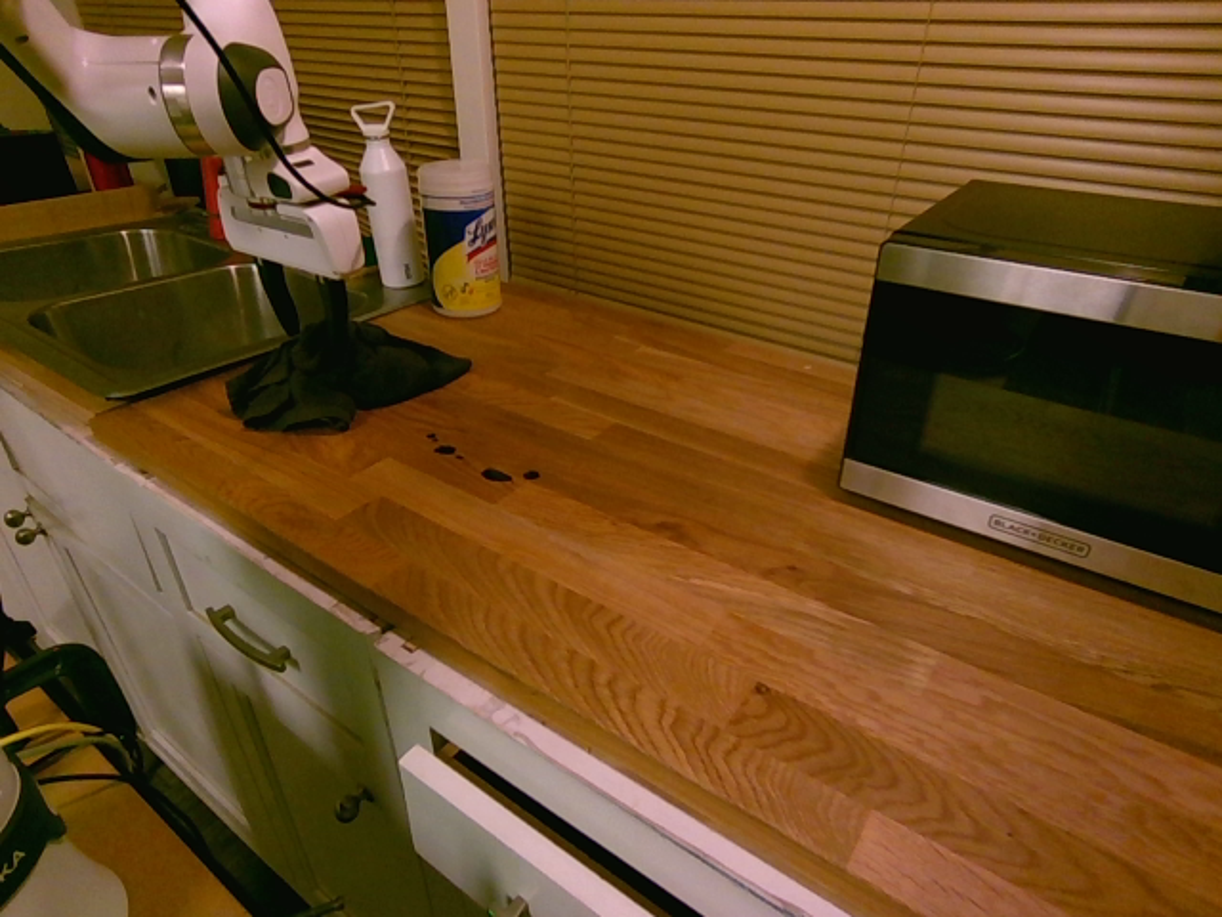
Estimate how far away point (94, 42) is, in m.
0.619
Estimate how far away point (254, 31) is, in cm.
67.4
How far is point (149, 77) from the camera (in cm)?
61.4
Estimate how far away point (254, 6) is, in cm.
67.8
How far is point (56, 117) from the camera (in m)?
0.619
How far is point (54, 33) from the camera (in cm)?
56.9
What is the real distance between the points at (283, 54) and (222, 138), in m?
0.133
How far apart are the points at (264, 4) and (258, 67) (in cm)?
10.4
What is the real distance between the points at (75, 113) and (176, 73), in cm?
9.1
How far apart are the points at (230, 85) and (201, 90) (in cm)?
2.3
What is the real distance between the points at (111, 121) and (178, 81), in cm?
7.0
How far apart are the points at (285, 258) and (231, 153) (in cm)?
15.2
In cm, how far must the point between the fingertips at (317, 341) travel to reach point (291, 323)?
4.3
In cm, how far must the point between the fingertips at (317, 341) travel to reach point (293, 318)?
4.5
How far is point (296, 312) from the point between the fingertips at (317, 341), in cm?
4.8
